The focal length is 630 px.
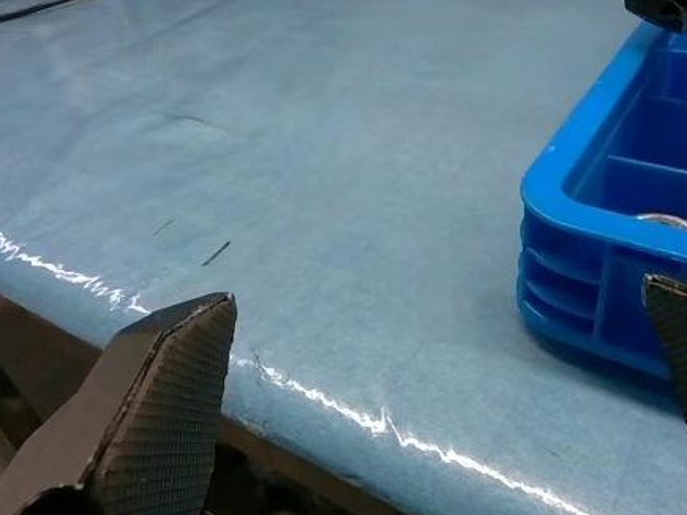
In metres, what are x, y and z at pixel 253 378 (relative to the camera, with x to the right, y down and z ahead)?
(-0.033, 0.044, 0.235)

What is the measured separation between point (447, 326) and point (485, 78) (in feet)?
0.721

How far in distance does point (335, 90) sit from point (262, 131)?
0.063m

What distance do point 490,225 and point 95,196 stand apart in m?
0.212

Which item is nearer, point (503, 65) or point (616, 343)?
point (616, 343)

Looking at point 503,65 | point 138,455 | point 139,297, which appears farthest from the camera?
point 503,65

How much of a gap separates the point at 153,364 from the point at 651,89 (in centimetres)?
27.3

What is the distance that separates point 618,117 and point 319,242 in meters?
0.138

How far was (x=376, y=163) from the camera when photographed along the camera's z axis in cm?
33.2

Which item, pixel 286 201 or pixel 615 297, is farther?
pixel 286 201

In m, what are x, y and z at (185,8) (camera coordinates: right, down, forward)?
(-0.148, -0.234, 0.583)

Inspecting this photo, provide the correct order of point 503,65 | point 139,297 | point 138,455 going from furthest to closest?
point 503,65 → point 139,297 → point 138,455

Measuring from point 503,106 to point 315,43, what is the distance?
180 millimetres

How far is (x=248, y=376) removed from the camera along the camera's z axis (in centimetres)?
23.6

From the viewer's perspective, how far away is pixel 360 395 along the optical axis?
22.1cm

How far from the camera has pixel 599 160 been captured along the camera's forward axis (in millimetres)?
226

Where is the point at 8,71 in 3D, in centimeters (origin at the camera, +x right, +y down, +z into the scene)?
(-26.8, -14.9, 50.8)

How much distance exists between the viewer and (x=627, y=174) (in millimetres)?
229

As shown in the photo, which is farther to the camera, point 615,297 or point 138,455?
point 615,297

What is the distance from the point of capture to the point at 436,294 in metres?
0.250

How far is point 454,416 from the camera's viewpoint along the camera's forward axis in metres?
0.207

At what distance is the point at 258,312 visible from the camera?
258 millimetres

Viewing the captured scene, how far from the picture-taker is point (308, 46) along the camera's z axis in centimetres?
47.2
